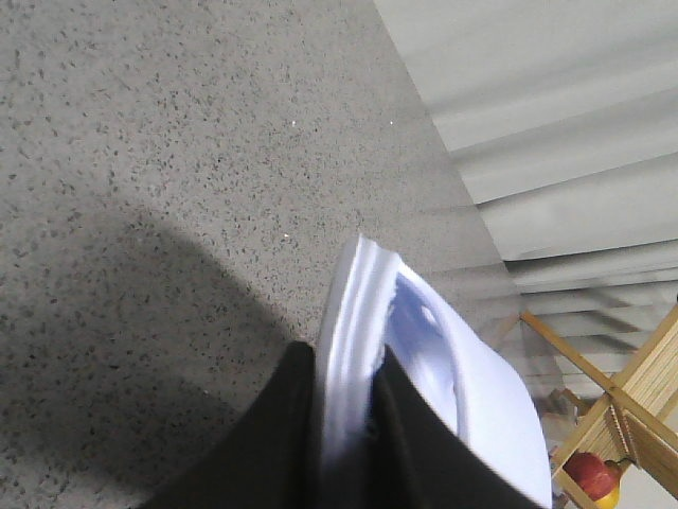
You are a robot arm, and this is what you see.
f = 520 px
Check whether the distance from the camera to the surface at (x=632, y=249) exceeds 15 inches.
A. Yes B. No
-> A
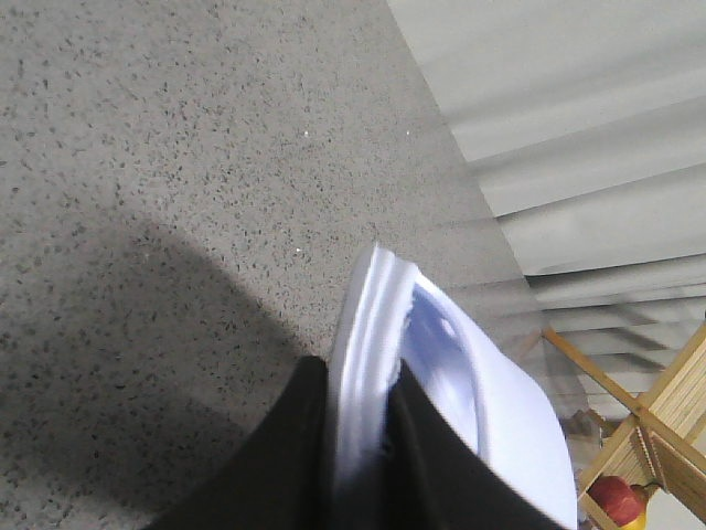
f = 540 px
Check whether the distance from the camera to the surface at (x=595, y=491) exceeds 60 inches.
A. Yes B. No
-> B
